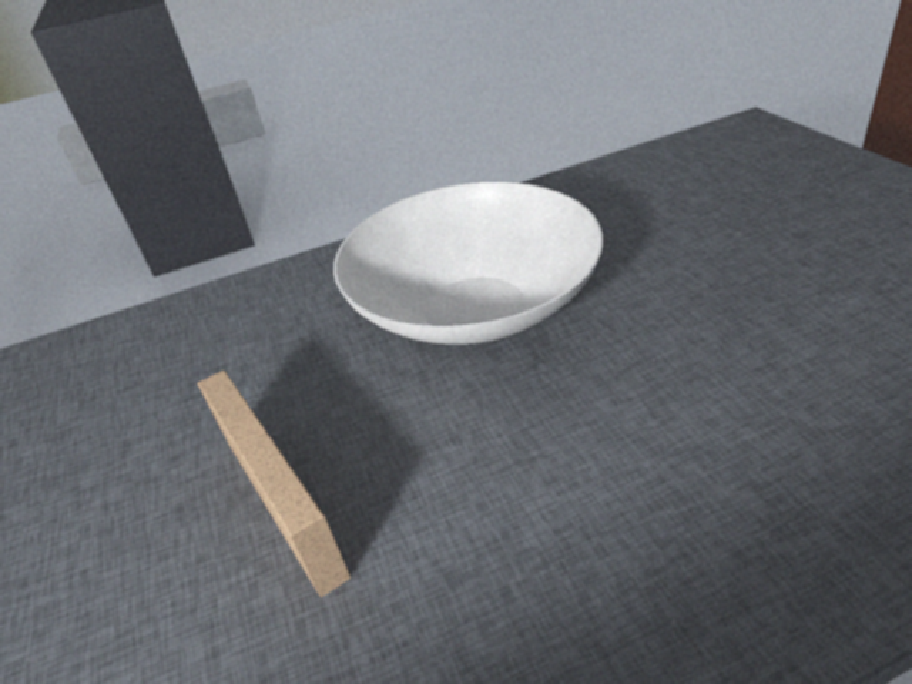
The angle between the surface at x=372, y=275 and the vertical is 46°.
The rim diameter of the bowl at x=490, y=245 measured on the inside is 22 centimeters.
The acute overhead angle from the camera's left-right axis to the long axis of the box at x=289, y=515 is 55°.
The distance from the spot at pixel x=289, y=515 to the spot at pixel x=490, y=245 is 36 centimeters.
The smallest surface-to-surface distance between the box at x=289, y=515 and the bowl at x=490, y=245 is 11 centimeters.
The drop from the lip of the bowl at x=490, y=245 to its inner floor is 7 centimeters.
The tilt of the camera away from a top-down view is 51°.
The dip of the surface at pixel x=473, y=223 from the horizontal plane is 44°.
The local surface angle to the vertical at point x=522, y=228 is 47°.
